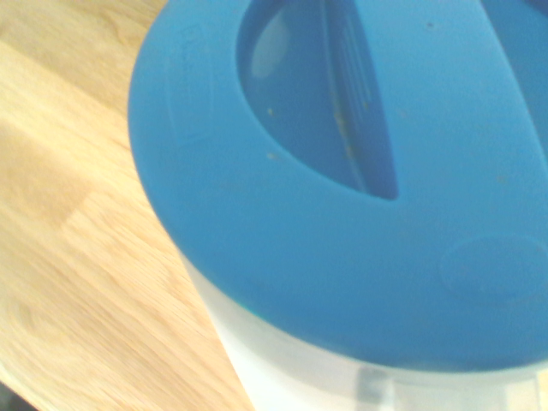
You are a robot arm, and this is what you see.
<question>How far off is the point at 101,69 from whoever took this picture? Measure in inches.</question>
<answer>16.4 inches from the camera.</answer>
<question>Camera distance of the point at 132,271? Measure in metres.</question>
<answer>0.374 metres.</answer>
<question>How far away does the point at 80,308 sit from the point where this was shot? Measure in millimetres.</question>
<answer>I'd say 368 millimetres.</answer>
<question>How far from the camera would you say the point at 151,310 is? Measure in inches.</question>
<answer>Around 14.4 inches.</answer>
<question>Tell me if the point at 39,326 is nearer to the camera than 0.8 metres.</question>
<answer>Yep.</answer>
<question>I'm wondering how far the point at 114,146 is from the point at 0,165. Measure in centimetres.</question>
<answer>About 8.6 centimetres.</answer>
